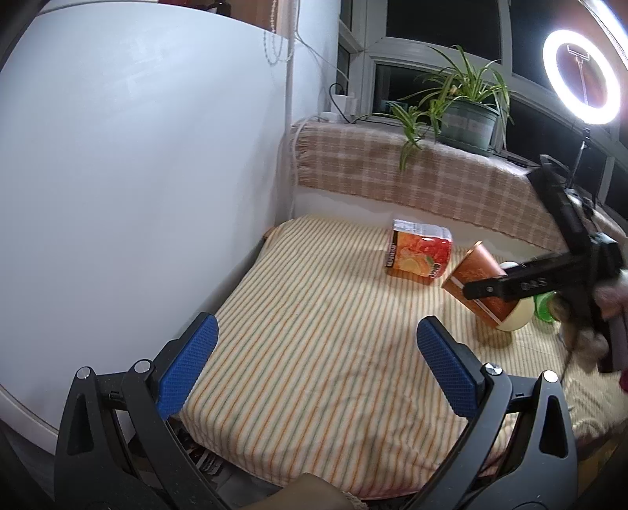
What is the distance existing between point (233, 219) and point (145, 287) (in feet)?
0.627

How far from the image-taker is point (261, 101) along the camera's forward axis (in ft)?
1.174

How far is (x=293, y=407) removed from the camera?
0.192 metres

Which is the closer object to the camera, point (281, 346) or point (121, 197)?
point (121, 197)

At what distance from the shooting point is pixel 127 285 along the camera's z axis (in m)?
0.210

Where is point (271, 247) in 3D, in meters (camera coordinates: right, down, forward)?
(-0.075, -0.001, 0.421)

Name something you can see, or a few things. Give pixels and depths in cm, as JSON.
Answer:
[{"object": "white wall", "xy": [137, 177], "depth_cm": 19.6}, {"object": "cup", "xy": [477, 277], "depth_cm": 21.7}, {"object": "potted plant", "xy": [463, 118], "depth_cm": 39.7}, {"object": "plaid-covered ledge", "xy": [432, 181], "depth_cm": 40.7}, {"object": "orange snack bag", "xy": [418, 255], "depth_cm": 32.8}]

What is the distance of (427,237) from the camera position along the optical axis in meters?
0.324

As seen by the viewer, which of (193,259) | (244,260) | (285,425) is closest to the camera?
(285,425)

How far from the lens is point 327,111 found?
616mm

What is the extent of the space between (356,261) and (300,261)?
92mm

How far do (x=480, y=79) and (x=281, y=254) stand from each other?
57.7 cm

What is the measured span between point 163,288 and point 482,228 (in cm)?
56.9

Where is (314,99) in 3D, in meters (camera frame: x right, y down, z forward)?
(-0.001, -0.370, 0.522)

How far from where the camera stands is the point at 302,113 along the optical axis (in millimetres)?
490

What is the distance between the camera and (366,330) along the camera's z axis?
275mm

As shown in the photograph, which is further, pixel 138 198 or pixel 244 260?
pixel 244 260

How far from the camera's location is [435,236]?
325 mm
